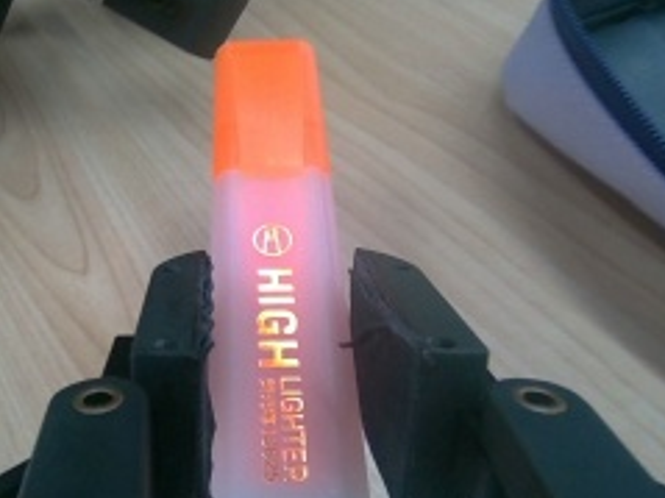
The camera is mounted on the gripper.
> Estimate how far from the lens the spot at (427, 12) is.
Around 254mm.
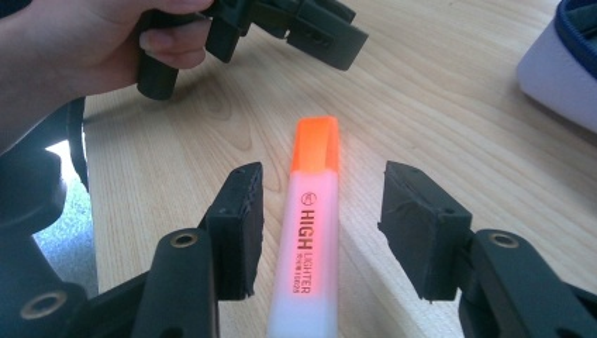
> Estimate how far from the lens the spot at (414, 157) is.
Around 161mm.
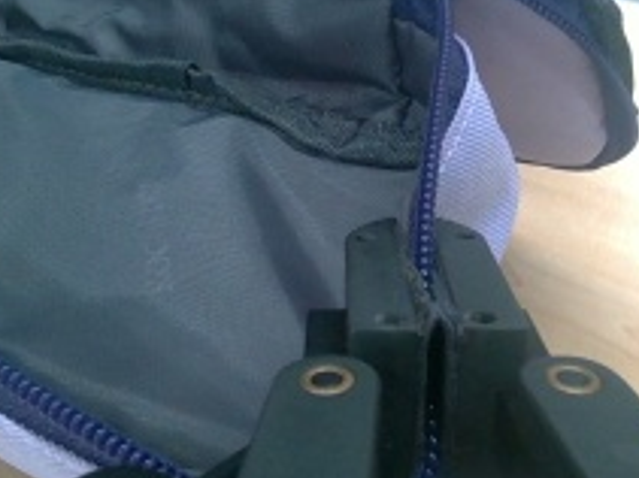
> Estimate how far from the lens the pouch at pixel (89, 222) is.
Around 130mm.
